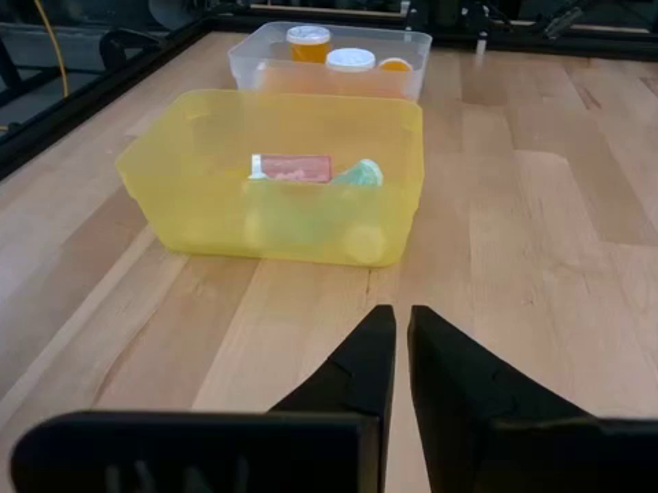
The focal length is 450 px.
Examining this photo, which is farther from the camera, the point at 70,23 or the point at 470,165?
the point at 70,23

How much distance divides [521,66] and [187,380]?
605 millimetres

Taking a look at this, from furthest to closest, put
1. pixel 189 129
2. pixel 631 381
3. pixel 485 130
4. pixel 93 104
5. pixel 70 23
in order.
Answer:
pixel 70 23, pixel 93 104, pixel 485 130, pixel 189 129, pixel 631 381

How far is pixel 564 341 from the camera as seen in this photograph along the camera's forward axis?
0.822ft

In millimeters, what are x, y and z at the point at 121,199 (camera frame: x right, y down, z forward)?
(-167, -38, 371)

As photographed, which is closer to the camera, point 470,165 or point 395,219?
point 395,219

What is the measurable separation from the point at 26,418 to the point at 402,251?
8.94 inches

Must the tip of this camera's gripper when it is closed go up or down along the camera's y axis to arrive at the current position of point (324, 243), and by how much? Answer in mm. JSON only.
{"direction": "up", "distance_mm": 22}

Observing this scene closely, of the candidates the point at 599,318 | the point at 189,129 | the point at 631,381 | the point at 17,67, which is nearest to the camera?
the point at 631,381

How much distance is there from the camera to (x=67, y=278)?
0.990 ft

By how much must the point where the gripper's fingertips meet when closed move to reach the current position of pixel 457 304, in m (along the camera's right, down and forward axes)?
(0.063, 0.017, 0.167)

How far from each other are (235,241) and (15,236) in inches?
6.67

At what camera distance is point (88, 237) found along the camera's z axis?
33.4 cm

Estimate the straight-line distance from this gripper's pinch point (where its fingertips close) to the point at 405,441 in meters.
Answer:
0.128

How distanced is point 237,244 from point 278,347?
8.2 centimetres

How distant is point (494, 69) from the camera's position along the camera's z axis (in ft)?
1.972

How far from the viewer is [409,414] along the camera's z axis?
0.729 feet

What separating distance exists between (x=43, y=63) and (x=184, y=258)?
10.084 ft

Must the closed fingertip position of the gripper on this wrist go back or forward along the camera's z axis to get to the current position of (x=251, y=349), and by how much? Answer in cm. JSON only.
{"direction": "forward", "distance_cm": 14.6}

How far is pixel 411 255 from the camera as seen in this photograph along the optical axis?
31.1 centimetres

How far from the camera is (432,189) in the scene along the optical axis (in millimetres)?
375

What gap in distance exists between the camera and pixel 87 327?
0.269 metres

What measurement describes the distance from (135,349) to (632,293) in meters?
0.311

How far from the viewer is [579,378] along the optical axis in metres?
0.232

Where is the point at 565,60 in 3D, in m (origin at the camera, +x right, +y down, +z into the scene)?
(0.350, -0.275, 0.632)

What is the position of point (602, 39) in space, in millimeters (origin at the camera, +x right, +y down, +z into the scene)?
(417, -317, 646)
